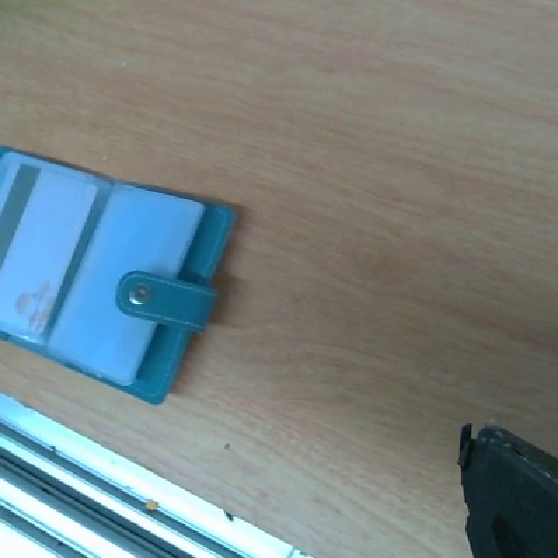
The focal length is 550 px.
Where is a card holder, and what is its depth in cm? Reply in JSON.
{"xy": [75, 265], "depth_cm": 29.3}
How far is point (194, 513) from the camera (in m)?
0.27
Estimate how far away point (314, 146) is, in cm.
29.7
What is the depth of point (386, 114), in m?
0.29
